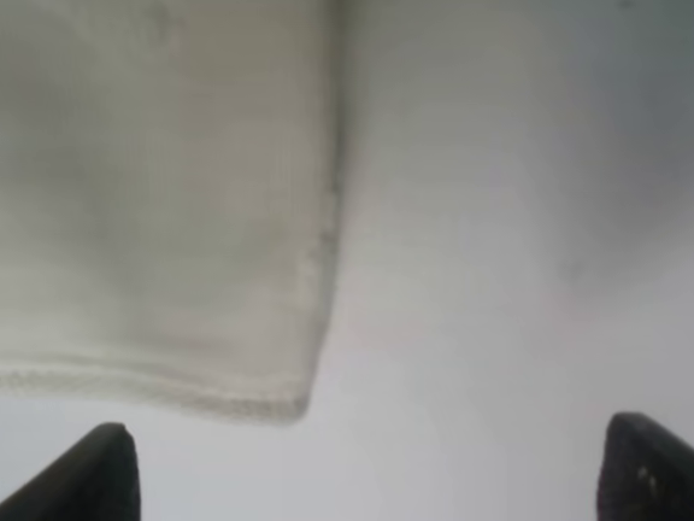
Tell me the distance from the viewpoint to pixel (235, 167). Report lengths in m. 0.14m from the camera.
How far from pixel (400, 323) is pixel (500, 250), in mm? The distance is about 26mm.
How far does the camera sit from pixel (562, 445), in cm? 16cm, roughly.
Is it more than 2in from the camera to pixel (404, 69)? Yes.
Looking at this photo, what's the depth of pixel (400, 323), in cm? About 15cm from the camera.
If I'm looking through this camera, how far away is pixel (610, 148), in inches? Approximately 5in.
